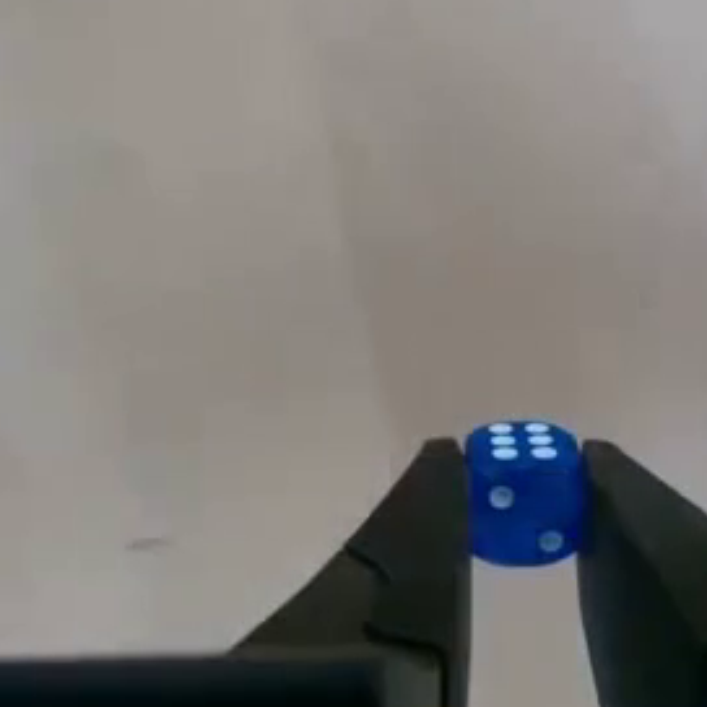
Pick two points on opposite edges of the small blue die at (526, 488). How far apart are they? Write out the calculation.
Actual span ≈ 1.7 cm
Edges: (526, 422), (526, 565)
Span in the image = 565 - 422 = 143 px
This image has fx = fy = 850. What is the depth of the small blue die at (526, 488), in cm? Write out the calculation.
Depth = focal length × actual span / span in the image = 850 × 1.7 / 143 = 10.1 cm
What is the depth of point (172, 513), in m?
0.148
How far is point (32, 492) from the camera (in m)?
0.148
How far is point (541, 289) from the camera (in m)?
0.135
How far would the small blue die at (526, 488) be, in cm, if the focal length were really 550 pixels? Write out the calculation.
Depth = focal length × actual span / span in the image = 550 × 1.7 / 143 = 6.5 cm
